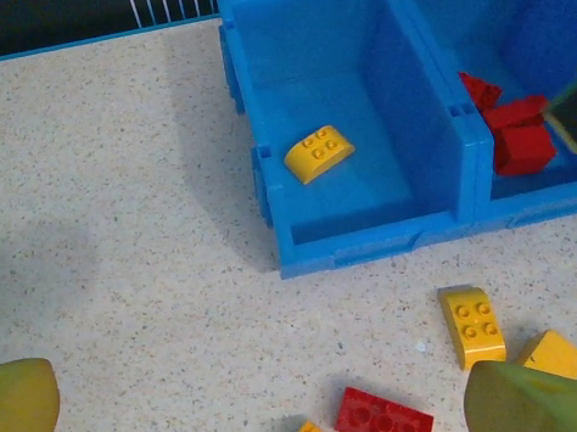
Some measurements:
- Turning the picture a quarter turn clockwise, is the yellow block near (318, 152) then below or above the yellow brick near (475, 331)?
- above
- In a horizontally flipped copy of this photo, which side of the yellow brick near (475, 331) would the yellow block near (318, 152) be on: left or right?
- right
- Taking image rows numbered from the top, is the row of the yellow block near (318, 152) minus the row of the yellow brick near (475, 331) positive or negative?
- negative
